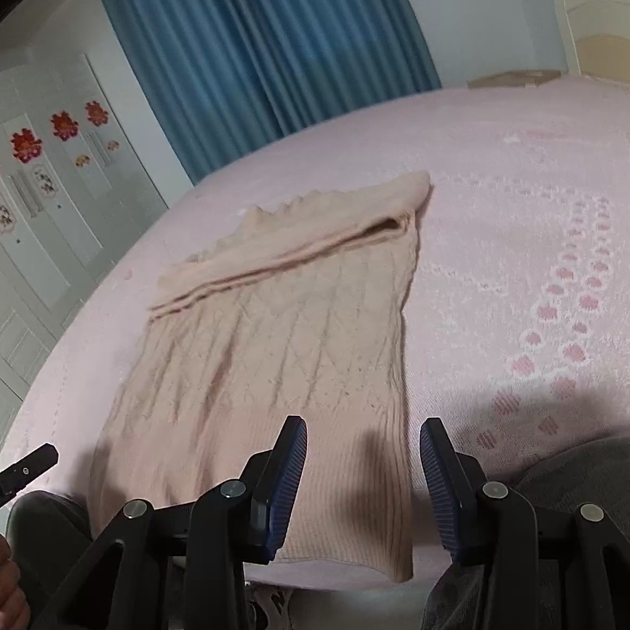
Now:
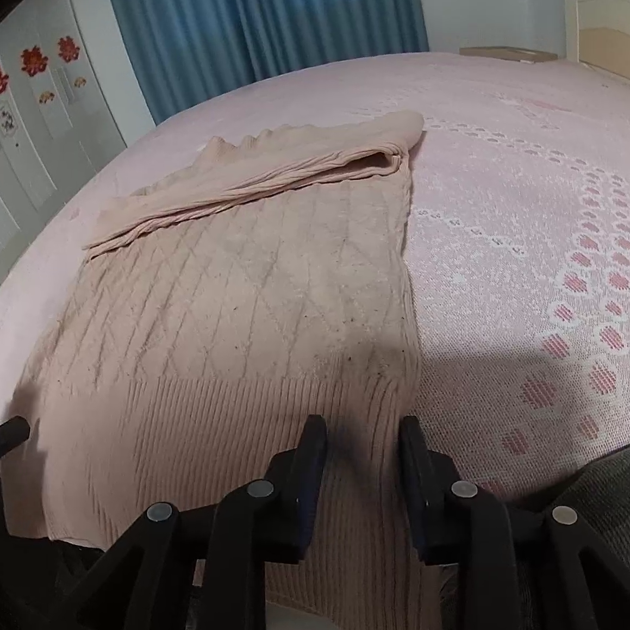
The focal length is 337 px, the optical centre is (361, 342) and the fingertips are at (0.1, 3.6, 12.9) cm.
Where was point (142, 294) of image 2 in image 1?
[207, 345]
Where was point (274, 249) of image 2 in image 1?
[308, 308]
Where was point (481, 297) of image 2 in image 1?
[466, 334]
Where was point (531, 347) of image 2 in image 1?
[502, 368]
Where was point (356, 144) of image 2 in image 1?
[372, 211]
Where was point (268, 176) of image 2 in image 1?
[303, 246]
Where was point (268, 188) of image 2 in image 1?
[303, 257]
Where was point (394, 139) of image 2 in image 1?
[403, 203]
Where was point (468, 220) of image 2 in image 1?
[462, 270]
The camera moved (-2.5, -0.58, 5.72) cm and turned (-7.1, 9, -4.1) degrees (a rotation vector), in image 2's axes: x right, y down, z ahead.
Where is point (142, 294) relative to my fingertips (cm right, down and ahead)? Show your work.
Same point in image 1: (207, 345)
Lens distortion: too large to triangulate
Depth ~ 20.8 cm
Right of the camera ~ -16.1 cm
Down from the camera ~ -3.5 cm
Offset = (right, down, depth) - fingertips = (-16.1, -3.5, 20.8) - (0.1, 3.6, 12.9) = (-16.2, -7.1, 7.9) cm
Between the fingers? no
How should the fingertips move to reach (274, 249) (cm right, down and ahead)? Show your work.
Same point in image 1: (308, 308)
Lens distortion: too large to triangulate
Depth ~ 20.7 cm
Right of the camera ~ -5.6 cm
Down from the camera ~ -6.0 cm
Offset = (right, down, depth) - fingertips = (-5.6, -6.0, 20.7) - (0.1, 3.6, 12.9) = (-5.7, -9.6, 7.8) cm
Between the fingers? no
